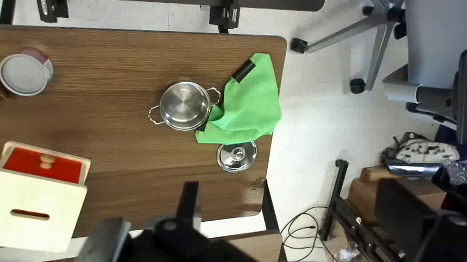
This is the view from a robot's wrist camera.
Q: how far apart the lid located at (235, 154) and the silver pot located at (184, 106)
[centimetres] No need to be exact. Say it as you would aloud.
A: Seventeen centimetres
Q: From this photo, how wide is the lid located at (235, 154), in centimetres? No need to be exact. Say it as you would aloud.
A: Nine centimetres
